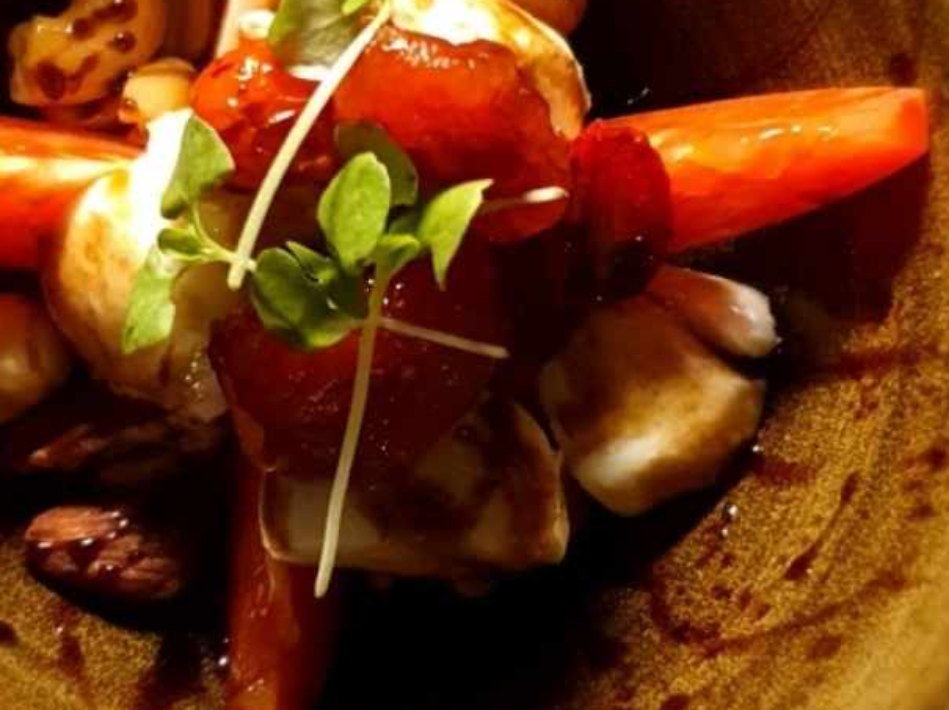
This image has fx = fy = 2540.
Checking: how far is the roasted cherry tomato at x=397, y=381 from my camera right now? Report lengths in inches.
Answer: 9.3 in
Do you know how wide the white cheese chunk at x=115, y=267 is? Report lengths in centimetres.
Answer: 1.8 cm
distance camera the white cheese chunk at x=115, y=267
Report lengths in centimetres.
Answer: 24.6 cm
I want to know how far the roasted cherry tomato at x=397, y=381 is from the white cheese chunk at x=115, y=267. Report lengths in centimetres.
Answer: 3.1 cm
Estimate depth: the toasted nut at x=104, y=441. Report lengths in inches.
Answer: 10.2 in
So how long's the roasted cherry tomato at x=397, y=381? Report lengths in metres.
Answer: 0.027 m
